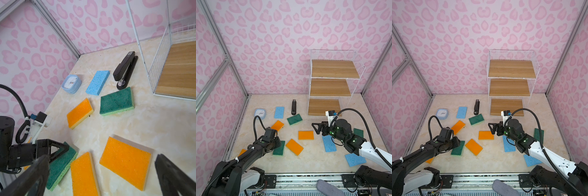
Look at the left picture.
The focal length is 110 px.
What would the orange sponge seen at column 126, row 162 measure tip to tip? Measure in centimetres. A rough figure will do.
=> 11 cm
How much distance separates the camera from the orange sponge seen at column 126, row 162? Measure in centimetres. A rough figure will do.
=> 26 cm
